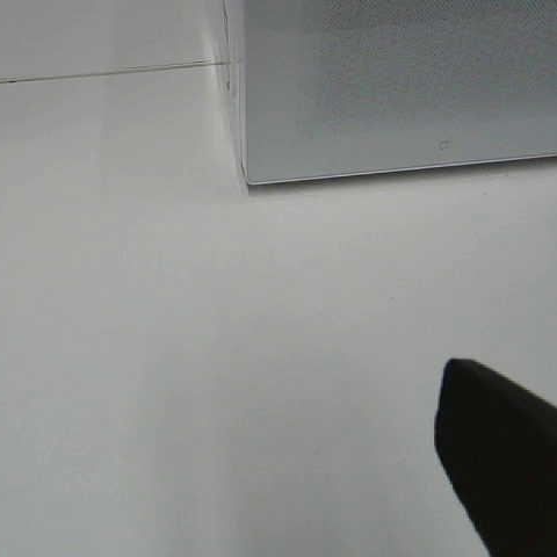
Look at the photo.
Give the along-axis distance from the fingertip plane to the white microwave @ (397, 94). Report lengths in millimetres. The white microwave @ (397, 94): 360 millimetres.
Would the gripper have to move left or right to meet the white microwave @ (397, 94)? Pretty sure it's right.
